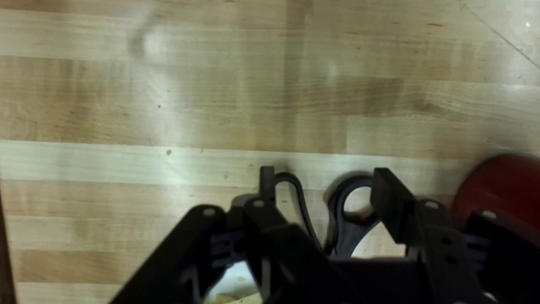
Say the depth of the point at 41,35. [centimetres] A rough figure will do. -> Roughly 19 cm from the viewpoint.
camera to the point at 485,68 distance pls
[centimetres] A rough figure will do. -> The depth is 20 cm.
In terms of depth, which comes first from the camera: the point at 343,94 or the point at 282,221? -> The point at 282,221 is closer.
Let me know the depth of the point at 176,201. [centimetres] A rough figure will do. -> It's roughly 22 cm from the lens.
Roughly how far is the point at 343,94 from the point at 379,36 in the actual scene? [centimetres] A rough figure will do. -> It comes to 4 cm.
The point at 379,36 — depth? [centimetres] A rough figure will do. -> Looks like 20 cm.
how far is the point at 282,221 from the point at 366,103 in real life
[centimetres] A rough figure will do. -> ~13 cm
